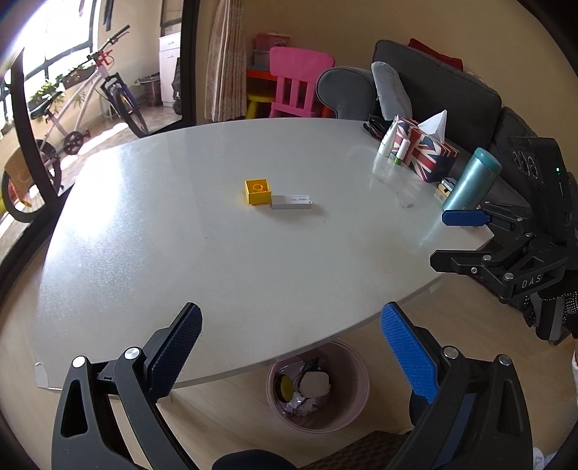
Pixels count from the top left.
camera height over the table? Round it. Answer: The camera is at 21 centimeters.
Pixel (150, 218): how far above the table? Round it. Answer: Its height is 0 centimeters.
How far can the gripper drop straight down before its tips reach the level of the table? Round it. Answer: The drop is 9 centimeters.
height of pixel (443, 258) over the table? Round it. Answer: Its height is 11 centimeters.
